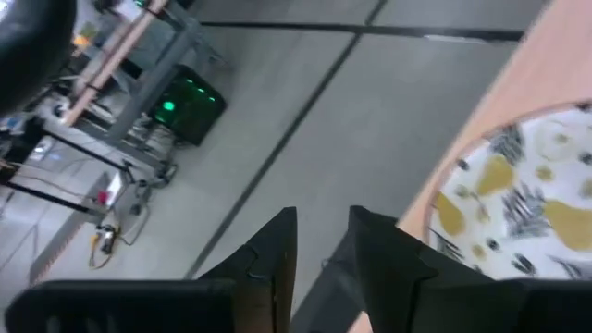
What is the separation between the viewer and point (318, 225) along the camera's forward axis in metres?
1.42

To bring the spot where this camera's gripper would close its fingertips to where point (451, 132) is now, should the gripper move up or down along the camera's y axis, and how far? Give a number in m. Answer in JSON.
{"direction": "up", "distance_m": 0.169}

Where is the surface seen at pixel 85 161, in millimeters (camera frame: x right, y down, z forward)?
(-2295, -83, 3203)

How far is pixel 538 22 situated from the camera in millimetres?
222

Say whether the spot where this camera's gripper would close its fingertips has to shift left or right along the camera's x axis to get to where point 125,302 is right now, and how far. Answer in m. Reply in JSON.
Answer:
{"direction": "left", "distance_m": 0.031}

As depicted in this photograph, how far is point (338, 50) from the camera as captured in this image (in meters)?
1.98

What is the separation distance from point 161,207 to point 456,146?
8.793 feet

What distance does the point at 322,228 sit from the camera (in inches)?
55.00

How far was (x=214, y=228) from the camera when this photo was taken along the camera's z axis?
202.2 cm

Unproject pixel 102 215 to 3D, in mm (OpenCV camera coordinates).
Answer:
(-1973, 473, 2990)

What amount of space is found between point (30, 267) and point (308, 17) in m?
4.13

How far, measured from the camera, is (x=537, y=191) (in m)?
0.14

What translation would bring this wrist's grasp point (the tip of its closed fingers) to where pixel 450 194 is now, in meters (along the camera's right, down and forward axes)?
(0.062, -0.007, 0.031)

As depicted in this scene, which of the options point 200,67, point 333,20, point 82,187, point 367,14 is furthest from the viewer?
point 82,187

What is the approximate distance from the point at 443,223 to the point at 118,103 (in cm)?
215.9

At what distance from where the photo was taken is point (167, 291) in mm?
35

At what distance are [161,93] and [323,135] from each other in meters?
1.26

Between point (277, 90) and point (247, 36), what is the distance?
1025 millimetres

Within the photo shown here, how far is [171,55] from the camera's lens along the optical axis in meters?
2.12

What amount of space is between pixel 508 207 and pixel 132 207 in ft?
10.51

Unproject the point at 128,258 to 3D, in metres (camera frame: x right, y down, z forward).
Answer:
(-1.442, 0.759, 2.520)

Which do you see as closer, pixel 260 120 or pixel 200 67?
pixel 260 120

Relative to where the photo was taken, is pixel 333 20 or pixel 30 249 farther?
pixel 30 249

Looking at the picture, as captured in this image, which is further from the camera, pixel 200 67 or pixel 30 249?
pixel 30 249

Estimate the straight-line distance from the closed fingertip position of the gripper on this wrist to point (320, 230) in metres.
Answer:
1.32

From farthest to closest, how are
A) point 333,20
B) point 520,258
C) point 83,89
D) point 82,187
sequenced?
point 82,187, point 333,20, point 83,89, point 520,258

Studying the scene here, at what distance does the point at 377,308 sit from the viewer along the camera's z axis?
8.0cm
